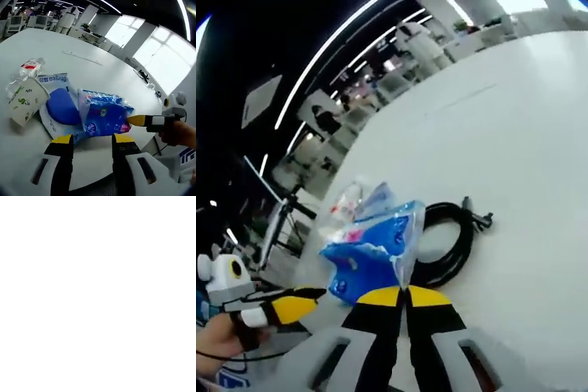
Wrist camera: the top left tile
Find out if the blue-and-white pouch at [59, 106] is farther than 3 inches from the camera Yes
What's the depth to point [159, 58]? About 1883 millimetres
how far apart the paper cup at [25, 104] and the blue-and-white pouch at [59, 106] About 94 millimetres
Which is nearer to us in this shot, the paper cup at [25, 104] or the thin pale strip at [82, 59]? The paper cup
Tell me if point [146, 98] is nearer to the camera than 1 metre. Yes
